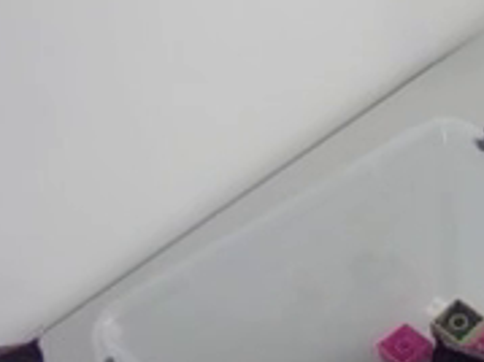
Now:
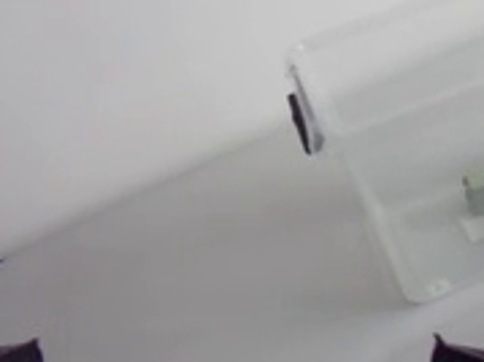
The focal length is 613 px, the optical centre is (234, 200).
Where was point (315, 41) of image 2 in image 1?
[130, 314]
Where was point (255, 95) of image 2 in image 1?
[37, 278]
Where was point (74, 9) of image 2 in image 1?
out of view
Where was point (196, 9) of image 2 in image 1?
out of view
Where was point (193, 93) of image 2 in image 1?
out of view
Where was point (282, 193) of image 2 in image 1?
out of view
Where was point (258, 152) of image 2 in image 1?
[53, 348]
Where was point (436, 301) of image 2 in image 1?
out of view
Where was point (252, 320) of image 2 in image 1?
out of view
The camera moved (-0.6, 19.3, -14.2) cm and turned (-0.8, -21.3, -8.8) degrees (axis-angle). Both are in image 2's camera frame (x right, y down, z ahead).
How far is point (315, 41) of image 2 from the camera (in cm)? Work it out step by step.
Same point in image 1: (130, 314)
Lens distortion: small
Corrected for the turn = (130, 314) rotated by (0.8, 21.3, 8.8) degrees = (344, 306)
Parallax in y = 306 − 41 = 265 px
Pixels from centre = 306 − 200 = 106 px
Depth = (focal length × move down − pixels from centre × move ahead) ÷ parallax = (613 × 19.3 − 106 × (-14.2)) ÷ 265 = (11830.9 − (-1505.2)) ÷ 265 = 13336.1 ÷ 265 = 50.3 cm
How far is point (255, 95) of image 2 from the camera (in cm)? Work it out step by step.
Same point in image 1: (37, 278)
Lens distortion: too large to triangulate
Depth by eye ≈ 78.3 cm
